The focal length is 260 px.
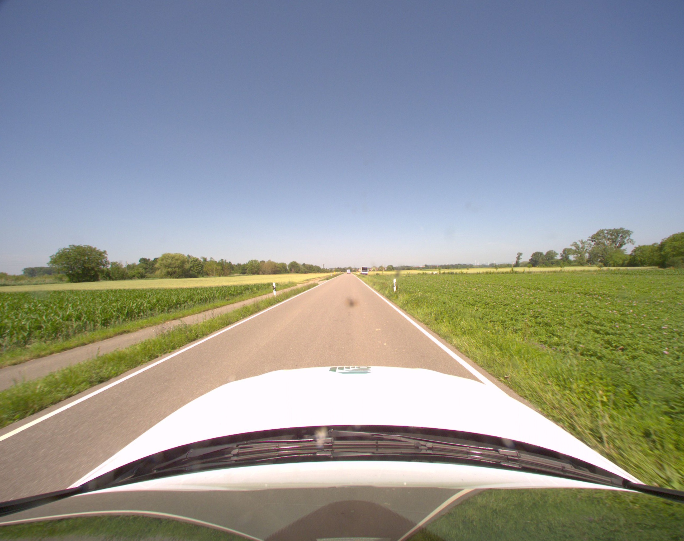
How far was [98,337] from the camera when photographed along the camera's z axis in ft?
26.4

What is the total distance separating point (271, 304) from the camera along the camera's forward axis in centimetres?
1281

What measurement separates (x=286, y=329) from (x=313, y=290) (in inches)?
596

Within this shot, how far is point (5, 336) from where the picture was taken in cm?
744

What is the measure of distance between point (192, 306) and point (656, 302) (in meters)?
23.4

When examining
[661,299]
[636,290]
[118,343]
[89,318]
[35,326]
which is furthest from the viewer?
[636,290]

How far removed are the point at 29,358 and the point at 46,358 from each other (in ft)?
1.03

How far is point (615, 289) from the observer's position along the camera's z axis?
19448mm

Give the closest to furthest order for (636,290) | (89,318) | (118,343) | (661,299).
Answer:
(118,343), (89,318), (661,299), (636,290)

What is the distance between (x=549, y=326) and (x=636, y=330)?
1750 mm

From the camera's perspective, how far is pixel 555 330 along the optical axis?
21.0ft

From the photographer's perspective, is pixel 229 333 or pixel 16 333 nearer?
pixel 229 333

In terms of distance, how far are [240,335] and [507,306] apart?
10.3 metres

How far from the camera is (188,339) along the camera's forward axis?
629cm

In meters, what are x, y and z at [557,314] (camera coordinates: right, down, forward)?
(7.47, 1.58, 9.09)

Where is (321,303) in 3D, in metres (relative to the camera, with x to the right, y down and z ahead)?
(-1.23, 1.63, 12.24)

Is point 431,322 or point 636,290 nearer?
point 431,322

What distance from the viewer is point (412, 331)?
6502 mm

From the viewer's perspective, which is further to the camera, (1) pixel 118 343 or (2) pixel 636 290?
(2) pixel 636 290

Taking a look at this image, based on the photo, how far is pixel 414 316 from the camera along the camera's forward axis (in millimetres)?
8294

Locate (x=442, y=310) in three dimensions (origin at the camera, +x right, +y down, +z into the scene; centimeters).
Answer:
(283, 121, 754)

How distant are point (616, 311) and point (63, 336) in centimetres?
1954

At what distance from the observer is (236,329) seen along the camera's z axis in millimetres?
7431
